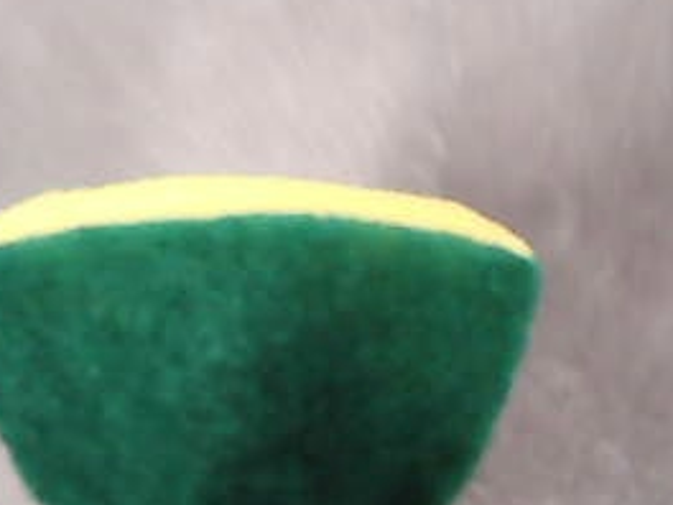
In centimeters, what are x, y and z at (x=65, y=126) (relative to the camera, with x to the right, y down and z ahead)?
(-6.4, -3.0, 27.5)

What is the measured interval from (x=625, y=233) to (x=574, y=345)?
0.092 feet

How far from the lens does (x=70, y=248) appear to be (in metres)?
0.135

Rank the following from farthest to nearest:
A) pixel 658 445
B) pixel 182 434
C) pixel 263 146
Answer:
pixel 263 146 > pixel 658 445 > pixel 182 434

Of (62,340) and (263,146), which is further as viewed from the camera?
(263,146)

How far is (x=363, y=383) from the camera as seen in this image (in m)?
0.133

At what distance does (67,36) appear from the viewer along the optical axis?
0.282 metres

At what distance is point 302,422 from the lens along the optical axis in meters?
0.130

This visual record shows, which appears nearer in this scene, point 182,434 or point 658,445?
point 182,434

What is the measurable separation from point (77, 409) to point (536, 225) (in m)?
0.153

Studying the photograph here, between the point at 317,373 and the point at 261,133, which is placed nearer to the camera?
the point at 317,373

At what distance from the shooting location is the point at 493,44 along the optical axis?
277 millimetres

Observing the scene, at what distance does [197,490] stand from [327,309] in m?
0.026

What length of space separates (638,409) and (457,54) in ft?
0.300

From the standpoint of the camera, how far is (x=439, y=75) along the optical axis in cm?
27.5

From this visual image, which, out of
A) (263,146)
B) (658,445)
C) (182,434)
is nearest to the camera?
(182,434)

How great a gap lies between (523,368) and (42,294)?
5.67 inches

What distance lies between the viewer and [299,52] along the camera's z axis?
278 millimetres

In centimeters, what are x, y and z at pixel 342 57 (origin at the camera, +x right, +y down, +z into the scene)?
(0.1, -4.5, 27.7)

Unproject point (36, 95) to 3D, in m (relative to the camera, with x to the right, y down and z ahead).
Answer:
(-0.072, -0.037, 0.277)

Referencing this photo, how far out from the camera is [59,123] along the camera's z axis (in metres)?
0.275

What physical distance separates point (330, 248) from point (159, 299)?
21mm

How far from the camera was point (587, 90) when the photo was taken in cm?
27.3
